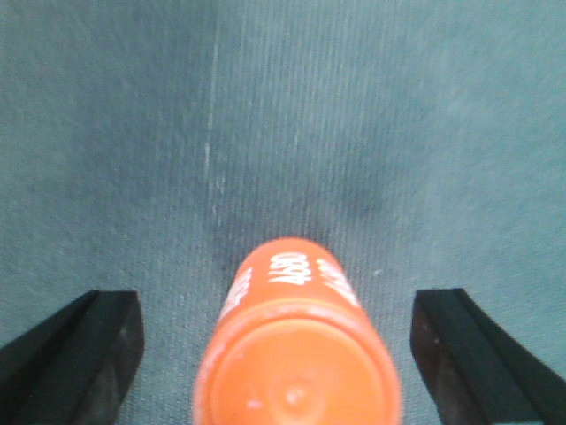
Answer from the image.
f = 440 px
- Please verify whether the lens is less than 18 centimetres from pixel column 347, row 297. Write 1 for yes and 0 for no.
- 1
- What's the length of the vector from pixel column 538, row 36 to pixel column 206, row 74? Use cm. A rough figure will do.
- 12 centimetres
- Say whether pixel column 538, row 36 is located less than 10 centimetres from the camera that shot this. Write 1 for yes and 0 for no.
- 0
